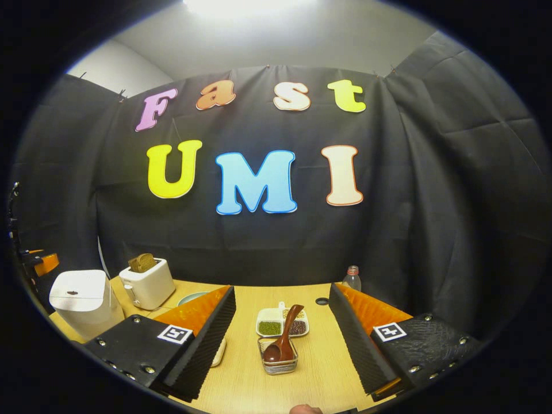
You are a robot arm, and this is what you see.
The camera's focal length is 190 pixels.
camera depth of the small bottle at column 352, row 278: 0.439 m.
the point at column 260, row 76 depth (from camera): 0.823 m.
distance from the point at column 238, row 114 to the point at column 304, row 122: 0.332 m.
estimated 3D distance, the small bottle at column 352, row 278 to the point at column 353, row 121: 0.823 m.
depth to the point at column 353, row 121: 0.796 m.
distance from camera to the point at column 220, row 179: 0.804 m.
